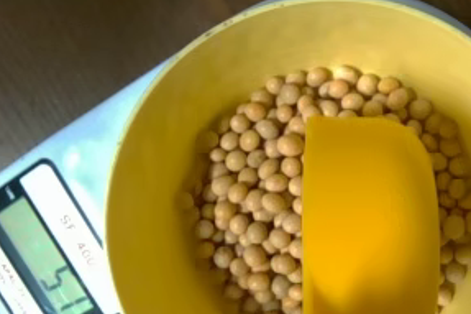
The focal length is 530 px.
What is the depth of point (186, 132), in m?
0.154
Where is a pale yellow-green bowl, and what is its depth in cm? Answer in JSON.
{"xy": [335, 28], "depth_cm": 13.9}
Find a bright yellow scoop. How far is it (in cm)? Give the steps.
Location: (371, 214)
Opposite edges: (304, 240), (437, 240)
Apparent span = 437 − 304 = 133 px
Actual span ≈ 2.9 cm
Depth = focal length × actual span / apparent span = 530 × 2.9 / 133 = 11.6 cm
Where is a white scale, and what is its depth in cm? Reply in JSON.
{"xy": [25, 227], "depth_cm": 21.1}
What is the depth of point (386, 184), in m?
0.113
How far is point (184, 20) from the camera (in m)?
0.213
